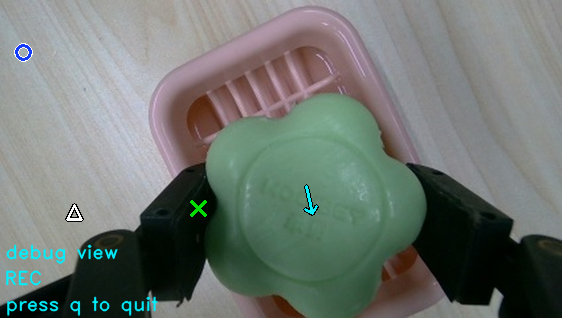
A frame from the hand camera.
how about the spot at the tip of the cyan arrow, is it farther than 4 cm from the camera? yes
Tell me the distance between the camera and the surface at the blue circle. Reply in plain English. It's about 13.8 cm away.
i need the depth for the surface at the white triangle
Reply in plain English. Somewhere near 14.3 cm.
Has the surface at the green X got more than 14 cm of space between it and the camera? no
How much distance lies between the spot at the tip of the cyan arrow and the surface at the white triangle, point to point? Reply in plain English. It comes to 13.3 cm.
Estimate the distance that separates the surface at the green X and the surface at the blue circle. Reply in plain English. Just about 13.6 cm.
